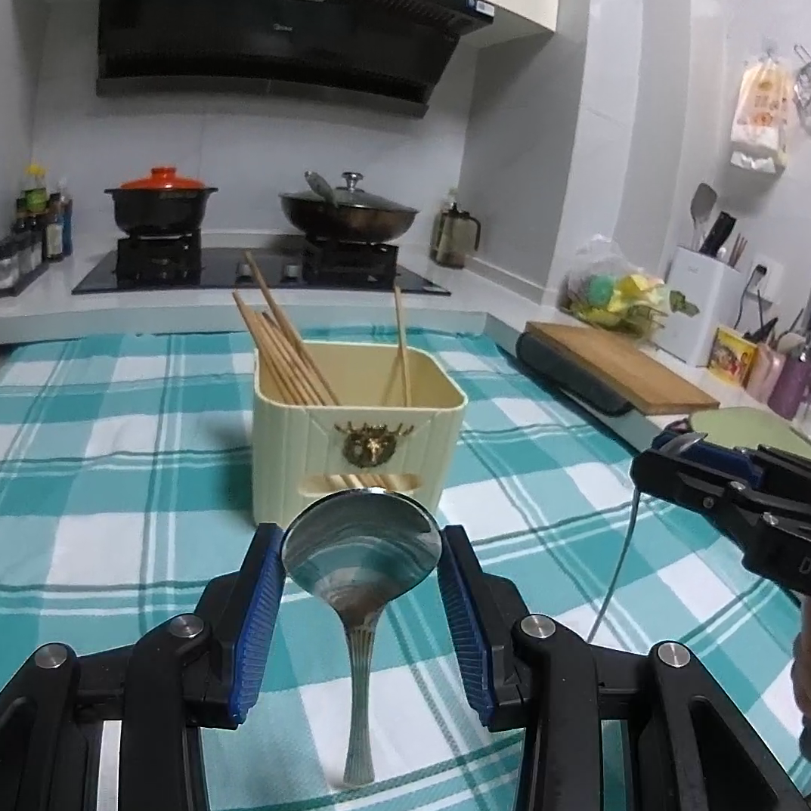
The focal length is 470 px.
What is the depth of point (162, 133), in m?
0.979
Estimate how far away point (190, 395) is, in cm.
55.3
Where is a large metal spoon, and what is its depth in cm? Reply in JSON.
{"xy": [360, 547], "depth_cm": 11.4}
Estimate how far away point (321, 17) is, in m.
0.789
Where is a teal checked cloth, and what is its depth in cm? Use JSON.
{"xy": [78, 513], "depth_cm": 34.7}
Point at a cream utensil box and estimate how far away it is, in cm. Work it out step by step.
Position in the image: (305, 448)
Edge pixels: (252, 432), (457, 438)
Span in the image = √((457 − 252)² + (438 − 432)²) = 205 px
True span ≈ 15.3 cm
Depth = focal length × true span / span in the image = 470 × 15.3 / 205 = 35.1 cm
